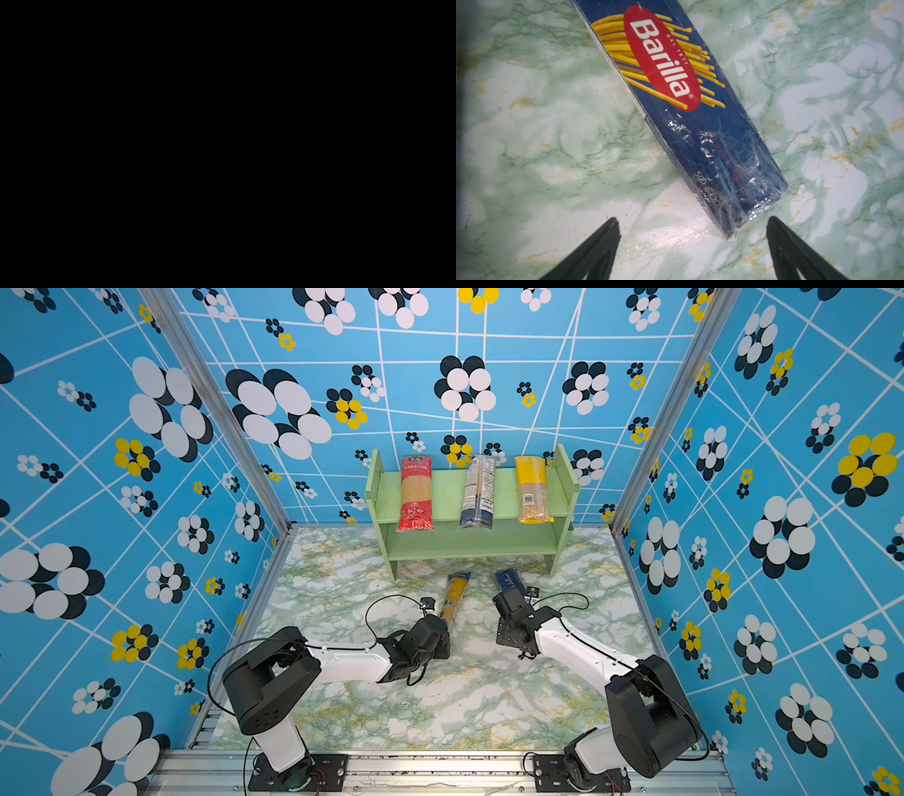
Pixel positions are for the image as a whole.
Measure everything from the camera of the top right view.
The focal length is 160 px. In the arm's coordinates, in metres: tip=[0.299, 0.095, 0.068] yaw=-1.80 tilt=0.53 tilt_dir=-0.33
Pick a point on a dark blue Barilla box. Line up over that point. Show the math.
Dark blue Barilla box: at (674, 97)
Spot straight below the gripper: (687, 195)
Error right in the picture ~ -0.010 m
Error up in the picture ~ 0.076 m
Picture right, in the arm's axes = (cos(yaw), sin(yaw)) = (cos(-1.80), sin(-1.80)) = (-0.227, -0.974)
Picture up, in the arm's axes = (-sin(yaw), cos(yaw)) = (0.974, -0.227)
Move = error right * picture right + error up * picture up = -0.010 * (-0.227, -0.974) + 0.076 * (0.974, -0.227) = (0.076, -0.008) m
New position = tip + move = (0.299, 0.095) + (0.076, -0.008) = (0.375, 0.087) m
Distance to move = sqrt(0.076**2 + (-0.008)**2) = 0.076 m
Lined up to begin with (within 0.02 m)? 0.076 >= 0.02, so no
